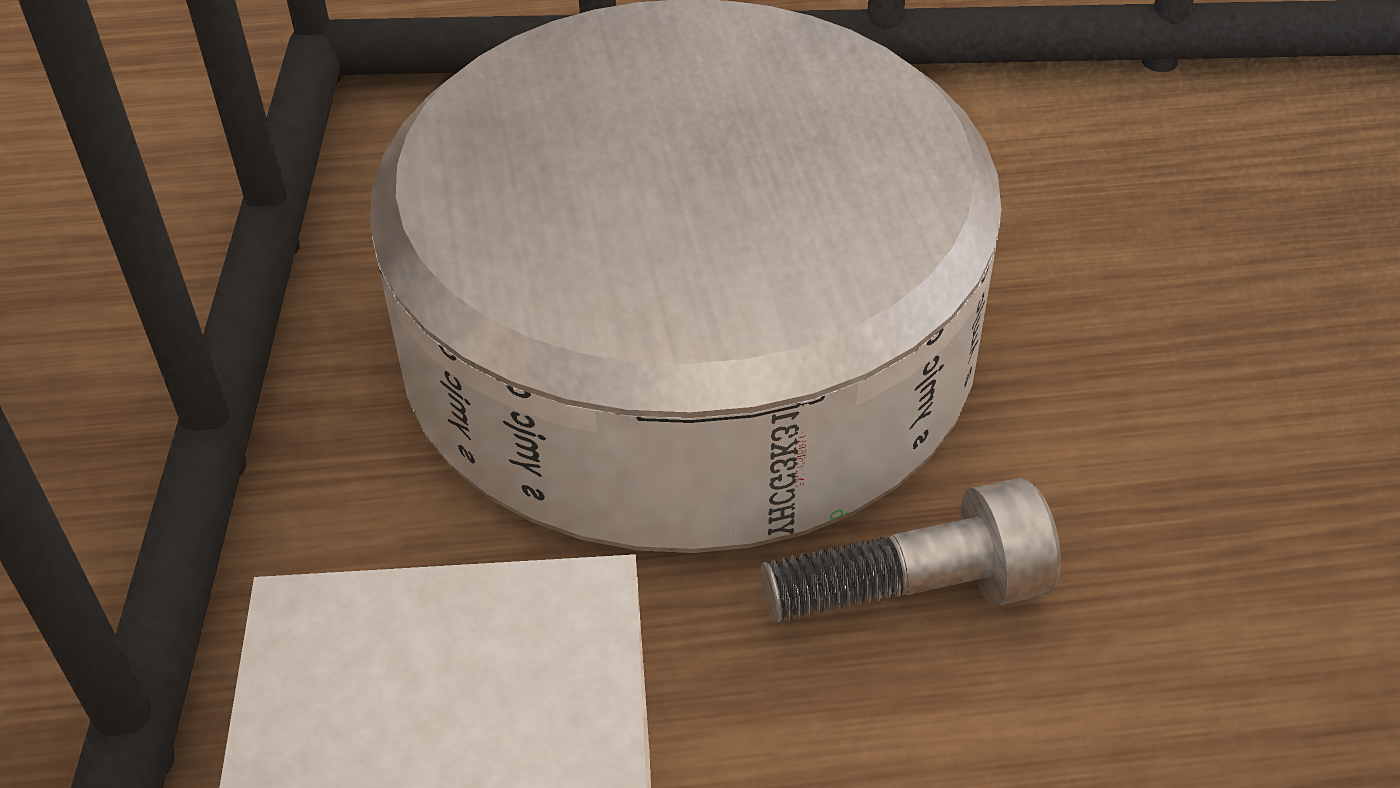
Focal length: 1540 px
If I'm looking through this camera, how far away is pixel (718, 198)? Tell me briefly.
Roughly 0.201 metres.
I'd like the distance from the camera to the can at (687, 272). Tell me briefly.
0.191 metres.
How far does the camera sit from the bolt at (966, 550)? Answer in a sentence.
It's about 0.191 metres away.
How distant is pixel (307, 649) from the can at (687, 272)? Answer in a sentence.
It's about 0.068 metres.
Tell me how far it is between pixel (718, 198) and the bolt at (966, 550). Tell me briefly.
Approximately 0.055 metres.
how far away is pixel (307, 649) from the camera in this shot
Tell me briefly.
Depth: 0.150 metres.
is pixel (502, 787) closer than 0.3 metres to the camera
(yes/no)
yes
